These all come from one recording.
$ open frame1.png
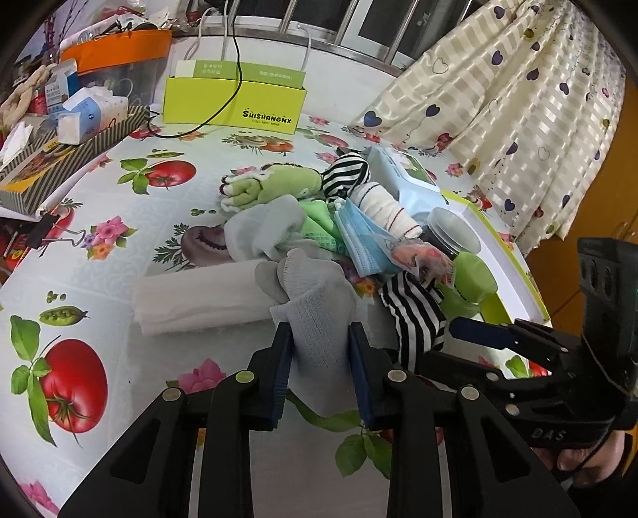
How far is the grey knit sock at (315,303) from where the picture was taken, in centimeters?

Looks like 10.2 cm.

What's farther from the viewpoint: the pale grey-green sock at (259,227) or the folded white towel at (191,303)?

The pale grey-green sock is further.

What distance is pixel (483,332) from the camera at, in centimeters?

15.9 cm.

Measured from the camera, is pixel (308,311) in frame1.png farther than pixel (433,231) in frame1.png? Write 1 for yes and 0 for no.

0

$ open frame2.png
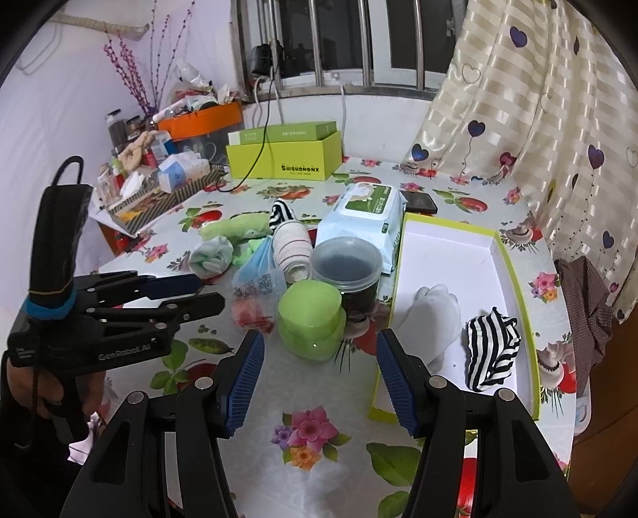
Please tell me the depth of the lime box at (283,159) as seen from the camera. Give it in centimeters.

Roughly 52.6 cm from the viewpoint.

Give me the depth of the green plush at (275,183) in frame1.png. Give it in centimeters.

That's 19.1 cm.

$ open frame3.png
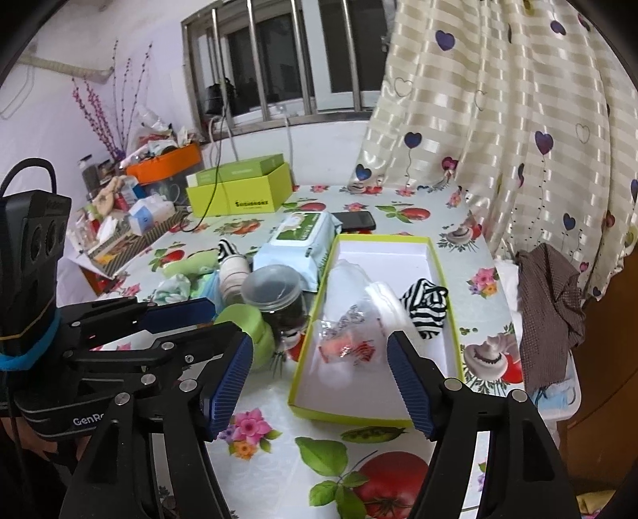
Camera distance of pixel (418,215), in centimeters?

I'd estimate 50.3 cm.

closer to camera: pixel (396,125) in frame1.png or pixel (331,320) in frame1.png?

Pixel (331,320) in frame1.png.

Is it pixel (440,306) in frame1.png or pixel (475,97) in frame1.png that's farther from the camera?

Farther: pixel (475,97) in frame1.png

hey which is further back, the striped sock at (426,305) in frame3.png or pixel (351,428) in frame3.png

Looks like the striped sock at (426,305) in frame3.png.

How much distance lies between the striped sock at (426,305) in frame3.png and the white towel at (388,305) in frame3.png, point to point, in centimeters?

My estimate is 5.2 cm.

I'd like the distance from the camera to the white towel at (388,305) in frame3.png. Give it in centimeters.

The camera is 23.9 cm from the white towel at (388,305) in frame3.png.

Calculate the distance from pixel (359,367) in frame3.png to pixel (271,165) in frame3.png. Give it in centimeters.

That's roughly 52.1 cm.

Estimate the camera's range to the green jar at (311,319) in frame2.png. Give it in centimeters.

18.2 cm or so.

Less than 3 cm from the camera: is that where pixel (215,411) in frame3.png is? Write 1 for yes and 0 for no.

0

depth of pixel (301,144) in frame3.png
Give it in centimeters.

64.1 cm.

